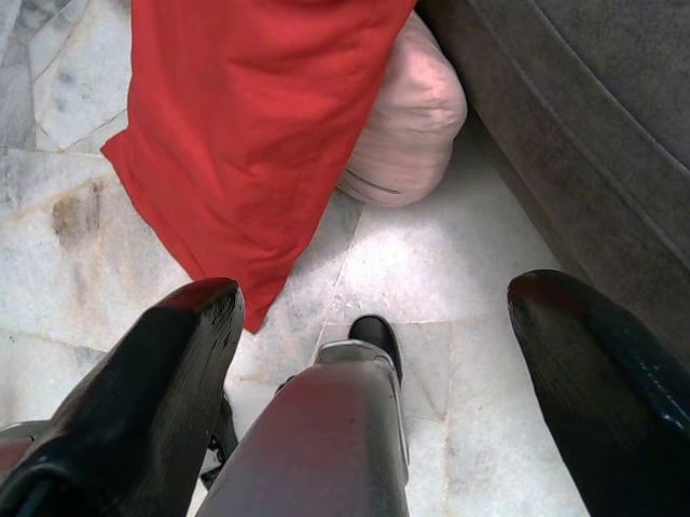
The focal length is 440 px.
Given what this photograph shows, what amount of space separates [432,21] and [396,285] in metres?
0.364

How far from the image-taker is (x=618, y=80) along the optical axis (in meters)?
0.239

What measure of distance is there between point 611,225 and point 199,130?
380 mm

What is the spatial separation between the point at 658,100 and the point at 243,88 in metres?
0.273

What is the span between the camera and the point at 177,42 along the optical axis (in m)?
0.415

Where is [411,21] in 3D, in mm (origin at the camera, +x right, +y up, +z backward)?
(52, 177, -330)

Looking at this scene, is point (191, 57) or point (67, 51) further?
point (67, 51)

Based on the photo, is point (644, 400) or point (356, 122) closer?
point (644, 400)

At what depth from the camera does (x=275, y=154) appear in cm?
37.6

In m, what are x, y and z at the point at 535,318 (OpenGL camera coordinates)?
(0.039, -0.013, -0.088)

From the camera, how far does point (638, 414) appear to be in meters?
0.062

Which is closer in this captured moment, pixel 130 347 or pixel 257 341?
pixel 130 347

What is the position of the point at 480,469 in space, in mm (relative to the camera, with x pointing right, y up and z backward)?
(185, -293, -584)

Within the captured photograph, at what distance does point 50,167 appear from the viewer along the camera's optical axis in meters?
0.747

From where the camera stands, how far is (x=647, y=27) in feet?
0.724

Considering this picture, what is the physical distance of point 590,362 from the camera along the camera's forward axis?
0.232 feet

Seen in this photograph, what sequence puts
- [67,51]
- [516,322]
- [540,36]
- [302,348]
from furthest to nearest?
[67,51] > [302,348] > [540,36] > [516,322]

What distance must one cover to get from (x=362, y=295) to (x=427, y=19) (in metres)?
0.378

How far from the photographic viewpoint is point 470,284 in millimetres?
608

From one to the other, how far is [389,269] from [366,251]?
4.4cm

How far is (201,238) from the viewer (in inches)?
22.05

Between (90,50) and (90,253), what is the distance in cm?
36.1

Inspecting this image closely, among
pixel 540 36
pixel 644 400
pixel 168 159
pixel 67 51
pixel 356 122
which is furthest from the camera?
pixel 67 51
